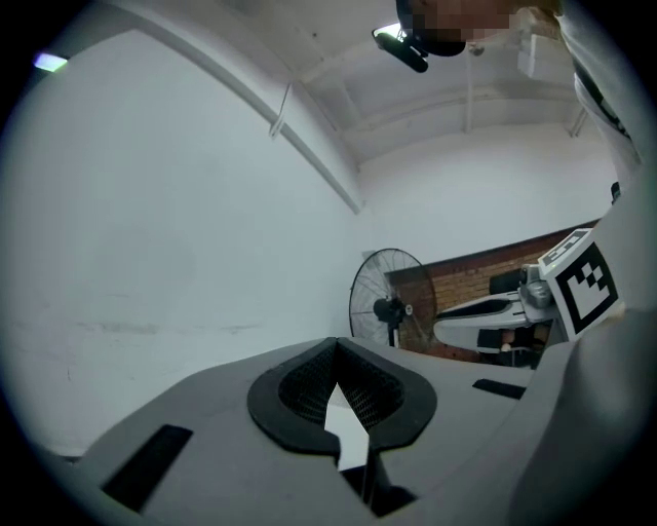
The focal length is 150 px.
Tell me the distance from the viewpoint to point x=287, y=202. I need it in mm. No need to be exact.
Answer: approx. 753 millimeters
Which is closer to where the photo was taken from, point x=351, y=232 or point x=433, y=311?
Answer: point x=433, y=311
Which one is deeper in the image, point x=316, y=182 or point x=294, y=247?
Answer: point x=316, y=182
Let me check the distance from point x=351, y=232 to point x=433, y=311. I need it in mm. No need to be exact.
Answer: approx. 1013 millimeters
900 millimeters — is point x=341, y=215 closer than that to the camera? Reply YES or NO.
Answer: NO
